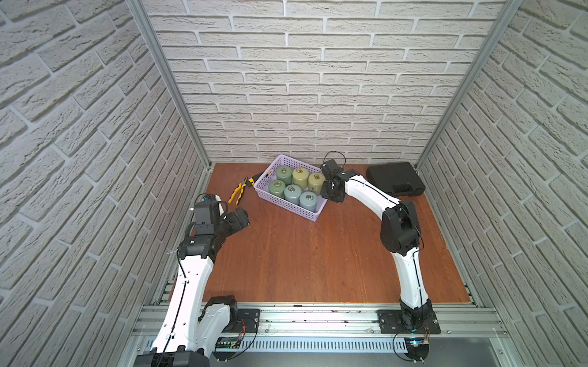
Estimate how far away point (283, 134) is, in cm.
111.9
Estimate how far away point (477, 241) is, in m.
0.851
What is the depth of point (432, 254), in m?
0.915
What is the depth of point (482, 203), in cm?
83.0
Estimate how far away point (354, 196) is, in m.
0.709
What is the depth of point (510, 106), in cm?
71.9
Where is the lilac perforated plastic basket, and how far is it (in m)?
(261, 185), 1.080 m
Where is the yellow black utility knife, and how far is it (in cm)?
(252, 180), 112.9 cm
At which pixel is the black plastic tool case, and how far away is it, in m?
(400, 179), 1.089 m
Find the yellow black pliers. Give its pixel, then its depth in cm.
(246, 182), 112.8 cm
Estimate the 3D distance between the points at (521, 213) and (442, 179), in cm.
41.2
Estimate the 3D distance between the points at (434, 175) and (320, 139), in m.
0.611
